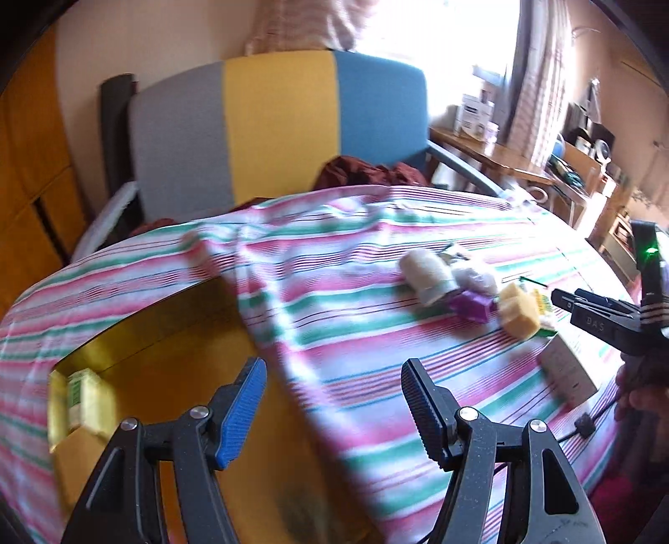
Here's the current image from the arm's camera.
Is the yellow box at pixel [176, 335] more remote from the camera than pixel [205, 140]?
nope

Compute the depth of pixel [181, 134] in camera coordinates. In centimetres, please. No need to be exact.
The camera is 63 cm from pixel [181, 134].

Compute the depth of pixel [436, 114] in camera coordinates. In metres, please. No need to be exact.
I'd say 1.03 m.

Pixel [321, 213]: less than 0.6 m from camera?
yep

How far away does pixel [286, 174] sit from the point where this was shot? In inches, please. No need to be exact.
Pixel [286, 174] sits about 32 in away.

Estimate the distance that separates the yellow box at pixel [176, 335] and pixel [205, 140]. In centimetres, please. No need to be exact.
Somewhere around 73 cm.

